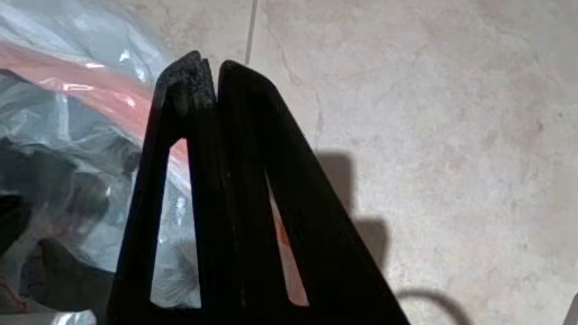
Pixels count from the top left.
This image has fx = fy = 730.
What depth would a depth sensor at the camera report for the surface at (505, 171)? Roughly 24.1 inches.
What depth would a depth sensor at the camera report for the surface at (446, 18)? Roughly 24.3 inches.
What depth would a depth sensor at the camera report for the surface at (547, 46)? Roughly 24.2 inches.
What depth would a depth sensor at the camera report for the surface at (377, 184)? Roughly 24.2 inches.
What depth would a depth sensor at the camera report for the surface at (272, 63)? Roughly 24.6 inches.
